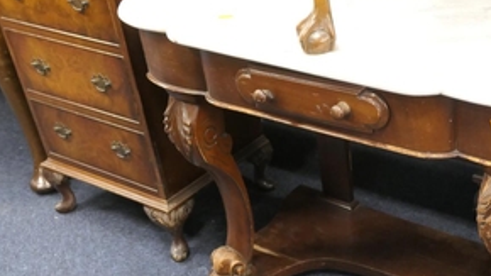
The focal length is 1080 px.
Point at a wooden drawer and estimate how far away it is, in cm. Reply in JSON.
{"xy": [312, 100], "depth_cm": 218.2}
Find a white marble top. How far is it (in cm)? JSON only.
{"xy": [403, 29], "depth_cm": 222.6}
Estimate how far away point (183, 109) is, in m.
2.494
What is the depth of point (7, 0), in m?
2.802
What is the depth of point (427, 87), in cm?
200.8
